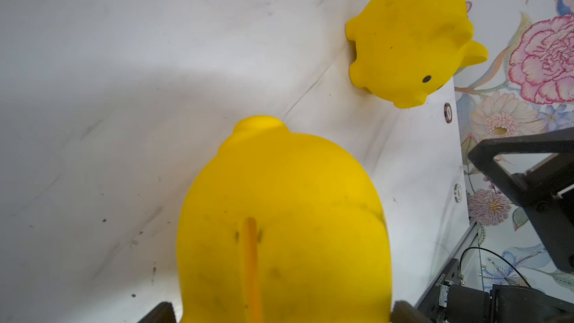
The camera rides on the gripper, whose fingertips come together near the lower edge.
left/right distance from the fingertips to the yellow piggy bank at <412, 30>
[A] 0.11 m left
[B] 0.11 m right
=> B
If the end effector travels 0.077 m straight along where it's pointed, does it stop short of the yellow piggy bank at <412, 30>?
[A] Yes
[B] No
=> A
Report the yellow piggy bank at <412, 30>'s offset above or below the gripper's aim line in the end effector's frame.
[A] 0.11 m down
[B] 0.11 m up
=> B
